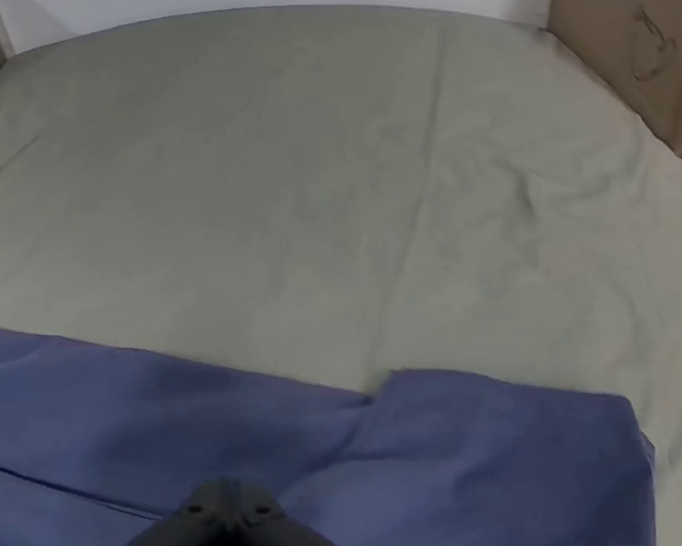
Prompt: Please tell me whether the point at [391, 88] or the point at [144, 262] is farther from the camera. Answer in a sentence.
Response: The point at [391, 88] lies farther out.

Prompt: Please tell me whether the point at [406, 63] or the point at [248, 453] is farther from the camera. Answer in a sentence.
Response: The point at [406, 63] lies farther out.

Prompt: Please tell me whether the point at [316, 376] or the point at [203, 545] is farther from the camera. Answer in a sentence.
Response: The point at [316, 376] lies farther out.

